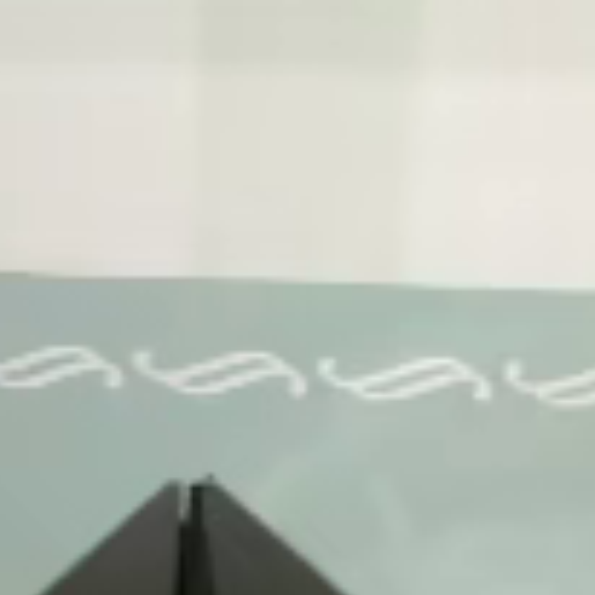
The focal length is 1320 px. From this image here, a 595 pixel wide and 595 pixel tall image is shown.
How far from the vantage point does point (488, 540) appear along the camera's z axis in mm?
295

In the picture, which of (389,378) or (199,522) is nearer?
(199,522)

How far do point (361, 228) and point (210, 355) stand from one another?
0.137 ft

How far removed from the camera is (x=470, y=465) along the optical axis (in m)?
0.29

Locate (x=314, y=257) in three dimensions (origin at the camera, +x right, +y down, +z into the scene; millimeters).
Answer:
(3, -8, 274)

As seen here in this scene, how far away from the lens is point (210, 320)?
27.8cm

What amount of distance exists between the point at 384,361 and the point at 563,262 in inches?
1.64

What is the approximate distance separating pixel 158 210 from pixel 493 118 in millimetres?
70

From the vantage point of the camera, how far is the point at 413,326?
27.9 cm

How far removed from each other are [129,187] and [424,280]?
64 mm

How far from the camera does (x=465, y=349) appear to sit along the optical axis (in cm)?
28.1

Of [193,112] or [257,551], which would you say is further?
[193,112]

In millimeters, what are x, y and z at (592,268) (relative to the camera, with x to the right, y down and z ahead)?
(60, -6, 276)

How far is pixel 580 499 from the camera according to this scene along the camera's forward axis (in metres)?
0.29

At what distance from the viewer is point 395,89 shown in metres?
0.27

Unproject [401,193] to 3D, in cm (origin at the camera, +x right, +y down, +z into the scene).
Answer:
(2.1, -2.1, 27.1)

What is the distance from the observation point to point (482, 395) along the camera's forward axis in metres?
0.28

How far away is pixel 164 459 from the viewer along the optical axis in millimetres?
287

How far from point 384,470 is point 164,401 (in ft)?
0.16

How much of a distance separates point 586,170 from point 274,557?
13.4cm

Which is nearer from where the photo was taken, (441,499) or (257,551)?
(257,551)
